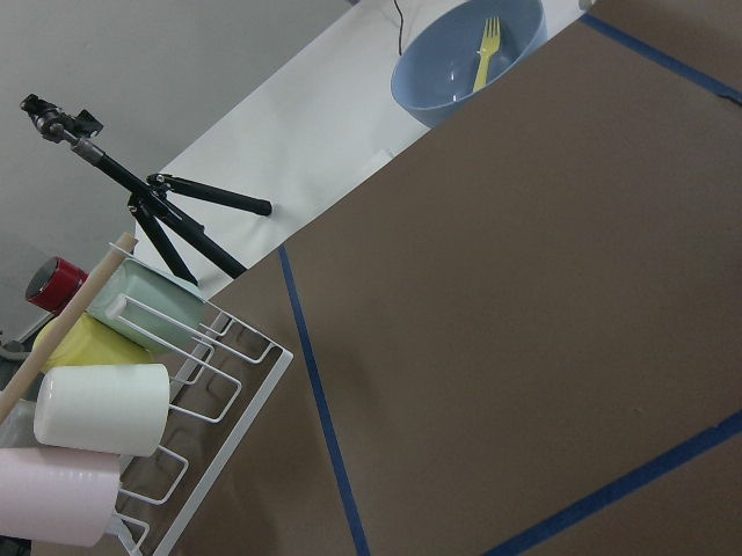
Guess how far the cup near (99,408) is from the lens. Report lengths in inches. 16
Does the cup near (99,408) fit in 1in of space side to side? nope
